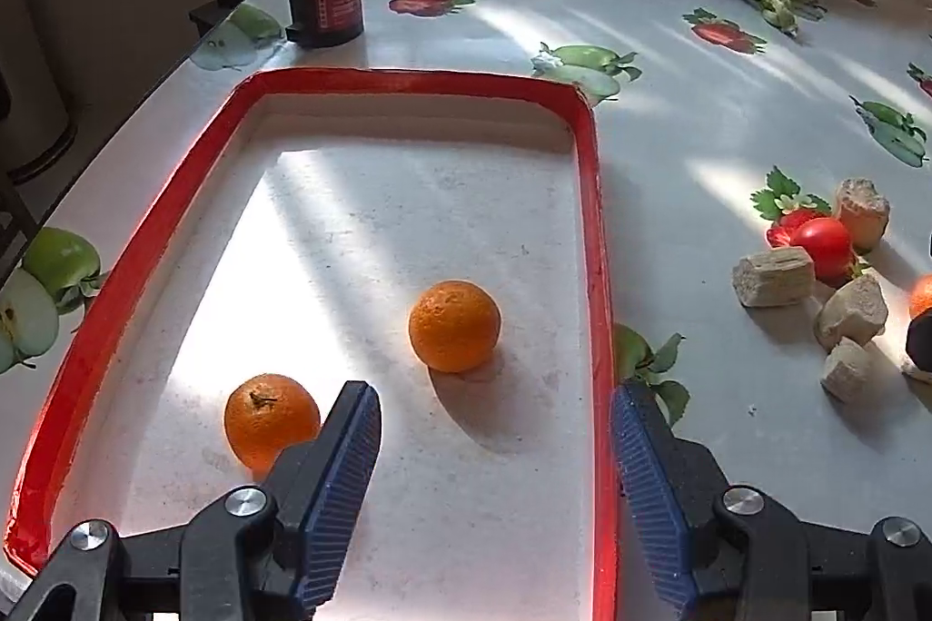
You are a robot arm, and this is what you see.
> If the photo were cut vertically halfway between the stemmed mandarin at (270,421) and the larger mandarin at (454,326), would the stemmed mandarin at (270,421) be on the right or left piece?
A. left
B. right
A
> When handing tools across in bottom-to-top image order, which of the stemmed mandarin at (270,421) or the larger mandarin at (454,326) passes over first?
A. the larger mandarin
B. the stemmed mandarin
B
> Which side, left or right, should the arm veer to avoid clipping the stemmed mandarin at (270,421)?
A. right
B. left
A
